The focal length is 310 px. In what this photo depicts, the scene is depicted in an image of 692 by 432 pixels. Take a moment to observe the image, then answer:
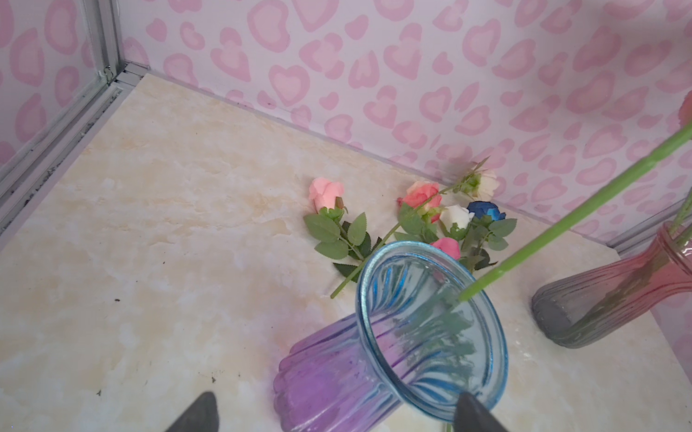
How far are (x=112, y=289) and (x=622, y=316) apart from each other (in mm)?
673

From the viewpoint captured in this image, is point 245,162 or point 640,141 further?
point 640,141

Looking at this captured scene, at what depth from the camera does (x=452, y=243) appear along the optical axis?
0.49 meters

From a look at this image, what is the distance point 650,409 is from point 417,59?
0.68 meters

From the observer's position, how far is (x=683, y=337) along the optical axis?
2.283ft

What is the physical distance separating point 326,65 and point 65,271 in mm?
457

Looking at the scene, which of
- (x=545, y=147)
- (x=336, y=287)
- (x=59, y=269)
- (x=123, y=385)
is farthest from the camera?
(x=545, y=147)

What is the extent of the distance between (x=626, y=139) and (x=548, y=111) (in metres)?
0.18

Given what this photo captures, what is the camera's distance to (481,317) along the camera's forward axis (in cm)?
20.3

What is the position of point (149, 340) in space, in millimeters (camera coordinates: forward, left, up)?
(303, 200, -119)

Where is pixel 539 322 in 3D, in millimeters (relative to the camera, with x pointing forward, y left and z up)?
(538, -329, -173)

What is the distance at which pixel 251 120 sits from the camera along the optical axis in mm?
557

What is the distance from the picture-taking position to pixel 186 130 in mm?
484

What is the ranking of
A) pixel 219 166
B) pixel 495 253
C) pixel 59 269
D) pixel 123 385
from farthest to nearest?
pixel 495 253, pixel 219 166, pixel 59 269, pixel 123 385

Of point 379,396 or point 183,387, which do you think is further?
point 183,387

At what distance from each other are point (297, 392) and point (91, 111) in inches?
19.58

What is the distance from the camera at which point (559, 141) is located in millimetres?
643

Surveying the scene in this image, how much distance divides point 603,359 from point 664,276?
0.23 metres

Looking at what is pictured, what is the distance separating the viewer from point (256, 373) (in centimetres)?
32.5

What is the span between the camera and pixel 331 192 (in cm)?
46.8

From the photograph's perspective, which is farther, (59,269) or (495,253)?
(495,253)

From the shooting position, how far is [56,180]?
1.198 feet

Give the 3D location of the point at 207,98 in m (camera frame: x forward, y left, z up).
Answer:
(0.543, 0.243, 0.191)
